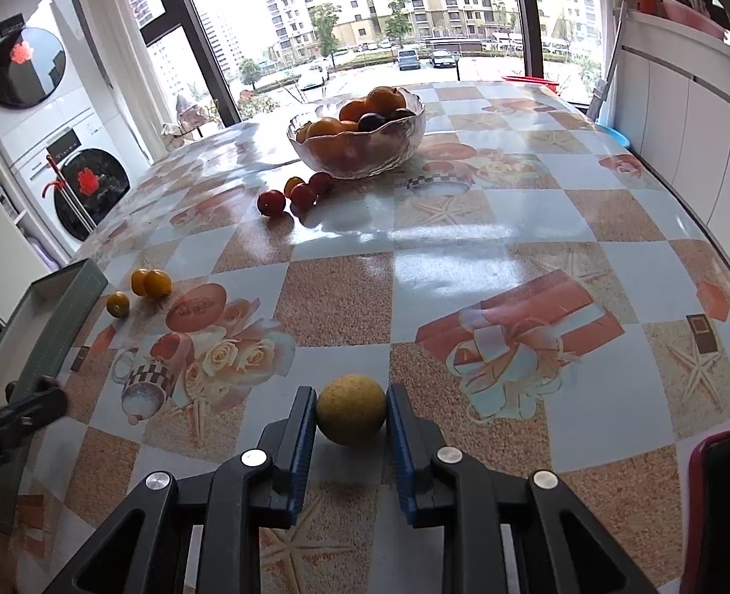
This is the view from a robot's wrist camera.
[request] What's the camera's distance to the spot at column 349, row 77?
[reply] About 273.1 centimeters.
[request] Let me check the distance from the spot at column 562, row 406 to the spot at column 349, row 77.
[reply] About 347.4 centimeters.
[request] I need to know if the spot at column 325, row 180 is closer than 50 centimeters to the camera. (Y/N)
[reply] Y.
